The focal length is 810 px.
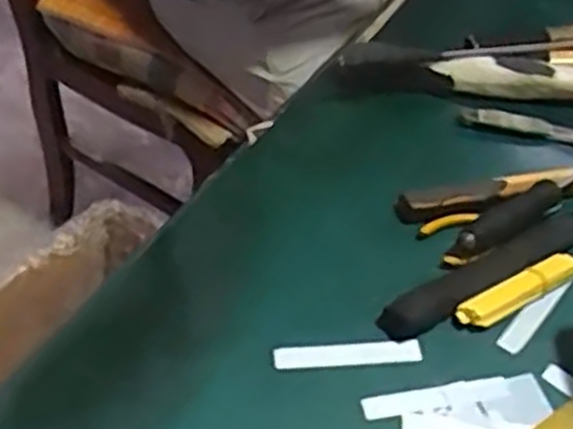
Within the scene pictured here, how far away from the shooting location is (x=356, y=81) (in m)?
0.73

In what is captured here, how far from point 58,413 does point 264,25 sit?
0.67 m

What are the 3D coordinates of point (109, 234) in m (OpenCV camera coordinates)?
(-0.228, 0.026, 1.056)

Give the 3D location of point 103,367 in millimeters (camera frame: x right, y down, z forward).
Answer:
(-120, 100, 535)

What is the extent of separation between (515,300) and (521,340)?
2.8cm

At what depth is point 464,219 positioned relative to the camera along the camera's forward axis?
0.62 meters

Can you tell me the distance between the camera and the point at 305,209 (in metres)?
0.63

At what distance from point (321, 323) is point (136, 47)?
711mm

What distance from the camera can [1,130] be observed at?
1842mm

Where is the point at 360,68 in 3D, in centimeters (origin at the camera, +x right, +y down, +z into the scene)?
(6.6, -13.1, 72.6)

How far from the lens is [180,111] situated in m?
1.14

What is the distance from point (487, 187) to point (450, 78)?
139 mm

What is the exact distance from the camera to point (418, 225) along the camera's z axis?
616mm

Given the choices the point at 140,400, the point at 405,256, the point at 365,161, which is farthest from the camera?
the point at 365,161

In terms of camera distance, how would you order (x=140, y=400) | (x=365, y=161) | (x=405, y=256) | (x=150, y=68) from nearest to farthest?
(x=140, y=400) → (x=405, y=256) → (x=365, y=161) → (x=150, y=68)

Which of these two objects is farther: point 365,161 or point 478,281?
point 365,161

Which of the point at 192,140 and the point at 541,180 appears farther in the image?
the point at 192,140

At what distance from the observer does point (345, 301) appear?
56.2 cm

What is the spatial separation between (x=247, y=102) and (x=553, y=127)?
508 mm

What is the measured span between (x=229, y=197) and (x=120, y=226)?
449 mm

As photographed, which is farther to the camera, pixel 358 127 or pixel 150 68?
pixel 150 68

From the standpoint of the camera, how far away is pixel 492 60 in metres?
0.72

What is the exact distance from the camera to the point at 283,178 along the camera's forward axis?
66.6 centimetres
